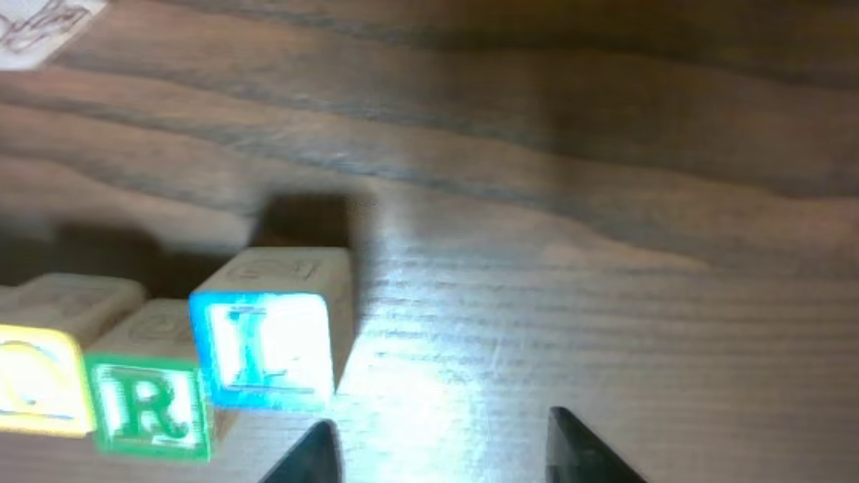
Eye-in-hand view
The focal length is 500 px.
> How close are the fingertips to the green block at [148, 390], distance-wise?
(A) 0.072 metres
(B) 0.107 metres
A
